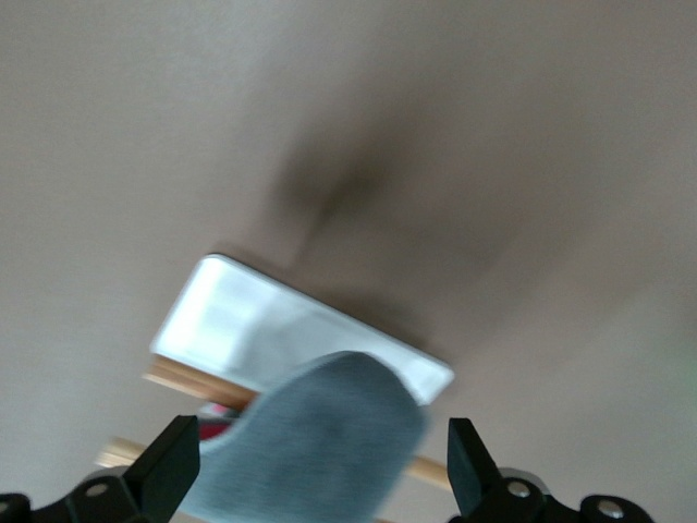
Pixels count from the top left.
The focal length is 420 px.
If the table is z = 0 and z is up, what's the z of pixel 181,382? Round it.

0.10m

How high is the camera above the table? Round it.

0.29m

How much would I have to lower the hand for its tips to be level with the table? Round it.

0.18m

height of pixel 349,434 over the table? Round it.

0.11m

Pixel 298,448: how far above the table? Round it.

0.12m

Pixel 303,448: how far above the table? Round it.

0.12m

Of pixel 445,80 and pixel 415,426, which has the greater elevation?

Pixel 415,426

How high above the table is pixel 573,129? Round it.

0.00m

